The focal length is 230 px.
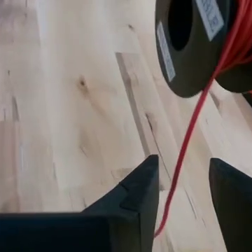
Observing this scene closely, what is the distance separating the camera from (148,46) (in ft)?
1.13

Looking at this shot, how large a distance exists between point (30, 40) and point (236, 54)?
270mm

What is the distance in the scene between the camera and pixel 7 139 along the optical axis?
0.741ft

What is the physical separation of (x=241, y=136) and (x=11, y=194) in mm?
277

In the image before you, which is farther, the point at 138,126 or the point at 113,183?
the point at 138,126

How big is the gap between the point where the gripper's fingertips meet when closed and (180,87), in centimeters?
3.8

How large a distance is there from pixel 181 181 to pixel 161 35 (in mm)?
170

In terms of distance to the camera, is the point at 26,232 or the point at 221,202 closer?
the point at 26,232

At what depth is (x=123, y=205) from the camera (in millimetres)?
62

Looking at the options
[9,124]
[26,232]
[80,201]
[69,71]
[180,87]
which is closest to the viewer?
[26,232]

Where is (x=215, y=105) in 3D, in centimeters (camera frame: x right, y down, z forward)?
(13.1, -3.0, 31.8)

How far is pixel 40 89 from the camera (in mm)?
261

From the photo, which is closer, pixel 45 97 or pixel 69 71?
pixel 45 97

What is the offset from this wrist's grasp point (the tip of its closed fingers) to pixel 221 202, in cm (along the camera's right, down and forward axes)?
(0.7, 1.0, -2.4)

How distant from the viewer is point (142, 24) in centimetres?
37.0

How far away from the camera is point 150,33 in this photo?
0.36 metres

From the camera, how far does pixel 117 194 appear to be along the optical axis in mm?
69

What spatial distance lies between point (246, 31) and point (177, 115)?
0.21 m

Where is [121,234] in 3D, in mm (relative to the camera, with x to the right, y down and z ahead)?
(-1, 20, 42)

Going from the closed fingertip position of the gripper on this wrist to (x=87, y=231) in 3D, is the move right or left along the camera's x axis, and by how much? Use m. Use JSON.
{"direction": "left", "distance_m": 0.035}

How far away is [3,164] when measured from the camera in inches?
8.44

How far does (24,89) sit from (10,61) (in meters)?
0.04

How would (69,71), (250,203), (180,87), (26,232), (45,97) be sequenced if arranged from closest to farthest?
(26,232), (250,203), (180,87), (45,97), (69,71)

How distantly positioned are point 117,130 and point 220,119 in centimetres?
15.1

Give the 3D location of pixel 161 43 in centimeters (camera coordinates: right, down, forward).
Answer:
(1.9, -4.5, 12.1)

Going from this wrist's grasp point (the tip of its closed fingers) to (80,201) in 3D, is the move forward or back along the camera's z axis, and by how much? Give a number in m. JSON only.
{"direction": "forward", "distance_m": 0.106}

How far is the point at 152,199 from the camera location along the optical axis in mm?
77
